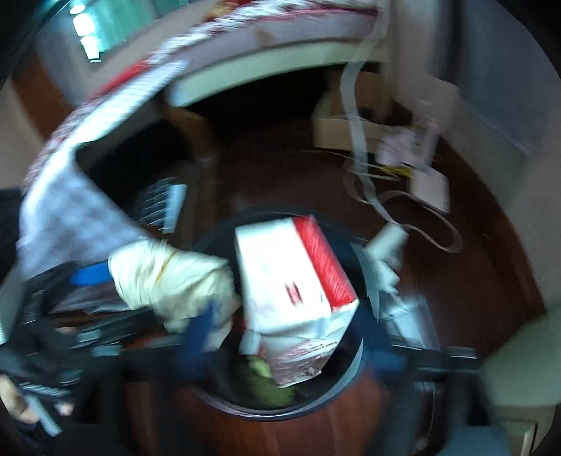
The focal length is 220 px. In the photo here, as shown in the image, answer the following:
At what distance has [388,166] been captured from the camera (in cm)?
54.9

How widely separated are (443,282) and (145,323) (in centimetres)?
52.5

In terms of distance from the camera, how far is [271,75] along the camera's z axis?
23.80 inches

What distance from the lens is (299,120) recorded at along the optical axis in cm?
79.8

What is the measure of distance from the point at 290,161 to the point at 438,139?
526mm

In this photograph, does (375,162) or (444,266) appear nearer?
(444,266)

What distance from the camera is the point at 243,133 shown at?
32.74 inches

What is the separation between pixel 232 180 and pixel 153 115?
0.357 metres

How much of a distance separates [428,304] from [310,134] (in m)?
0.680

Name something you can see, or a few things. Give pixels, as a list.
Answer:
- red-and-white carton [298,302]

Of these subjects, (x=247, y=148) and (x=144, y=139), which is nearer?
(x=144, y=139)

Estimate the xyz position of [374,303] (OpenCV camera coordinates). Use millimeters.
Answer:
(83, 56, 178)

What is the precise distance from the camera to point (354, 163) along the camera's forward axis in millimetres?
606

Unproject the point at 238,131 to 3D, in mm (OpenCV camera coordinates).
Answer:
(-187, -474, 827)

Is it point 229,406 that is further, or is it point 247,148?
point 247,148

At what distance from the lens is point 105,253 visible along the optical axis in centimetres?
20.5

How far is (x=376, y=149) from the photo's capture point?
588 millimetres

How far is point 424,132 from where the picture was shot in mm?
455
